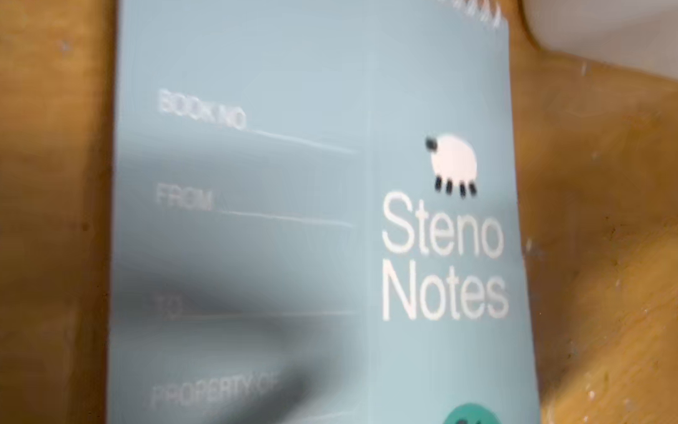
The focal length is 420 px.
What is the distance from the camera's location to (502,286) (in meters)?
0.182

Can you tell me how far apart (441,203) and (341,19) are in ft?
0.225

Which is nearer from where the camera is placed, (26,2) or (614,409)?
(26,2)

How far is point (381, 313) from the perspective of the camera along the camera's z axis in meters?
0.136

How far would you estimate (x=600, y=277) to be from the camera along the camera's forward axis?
10.38 inches

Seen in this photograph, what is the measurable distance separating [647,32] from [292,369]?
21.0 cm

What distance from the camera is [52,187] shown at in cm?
8.2

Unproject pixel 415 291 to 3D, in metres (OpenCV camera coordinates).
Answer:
(0.025, 0.026, 0.147)

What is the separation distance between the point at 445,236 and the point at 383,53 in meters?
0.064

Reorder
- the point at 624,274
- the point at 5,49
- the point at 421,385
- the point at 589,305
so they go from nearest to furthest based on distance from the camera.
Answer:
1. the point at 5,49
2. the point at 421,385
3. the point at 589,305
4. the point at 624,274

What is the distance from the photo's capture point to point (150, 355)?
89 mm

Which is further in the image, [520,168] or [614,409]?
[614,409]

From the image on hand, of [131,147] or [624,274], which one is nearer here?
[131,147]

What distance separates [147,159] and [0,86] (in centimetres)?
3.2

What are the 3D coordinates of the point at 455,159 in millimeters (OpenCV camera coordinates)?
(42, -18, 170)

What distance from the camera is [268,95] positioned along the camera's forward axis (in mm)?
117

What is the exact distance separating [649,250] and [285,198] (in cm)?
29.3

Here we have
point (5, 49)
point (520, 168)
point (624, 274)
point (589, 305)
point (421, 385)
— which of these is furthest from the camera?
point (624, 274)

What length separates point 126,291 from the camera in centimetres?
8.7

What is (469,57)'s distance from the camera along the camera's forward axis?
18.5 centimetres

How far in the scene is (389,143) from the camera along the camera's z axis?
0.480 feet

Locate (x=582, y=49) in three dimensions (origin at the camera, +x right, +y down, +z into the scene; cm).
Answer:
(11.3, -7.1, 22.8)

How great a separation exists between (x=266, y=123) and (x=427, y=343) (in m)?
0.088
